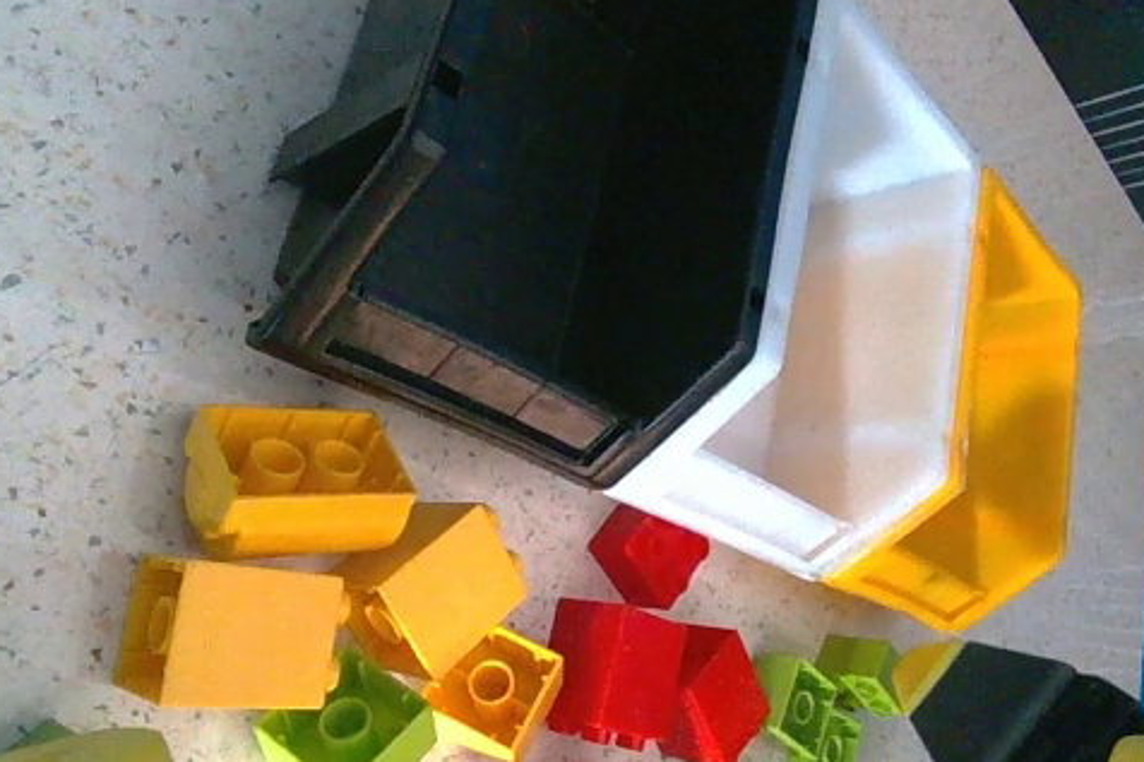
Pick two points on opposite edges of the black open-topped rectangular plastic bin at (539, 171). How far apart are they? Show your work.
True span: about 13.2 cm
Edge pixels: (323, 114), (779, 194)
Span in pixels = sqrt((779 - 323)^2 + (194 - 114)^2) = 463 px
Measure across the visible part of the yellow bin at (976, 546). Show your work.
True span: about 18.1 cm
Edge pixels: (923, 620), (1061, 266)
Span in pixels = sqrt((1061 - 923)^2 + (620 - 266)^2) = 380 px
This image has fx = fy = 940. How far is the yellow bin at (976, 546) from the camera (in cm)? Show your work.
Depth = focal length * true span / span in pixels = 940 * 18.1 / 380 = 44.8 cm
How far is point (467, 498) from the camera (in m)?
0.292
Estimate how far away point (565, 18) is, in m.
0.327
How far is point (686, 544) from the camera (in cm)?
33.2
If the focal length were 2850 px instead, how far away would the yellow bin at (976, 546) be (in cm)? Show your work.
Depth = focal length * true span / span in pixels = 2850 * 18.1 / 380 = 135.8 cm
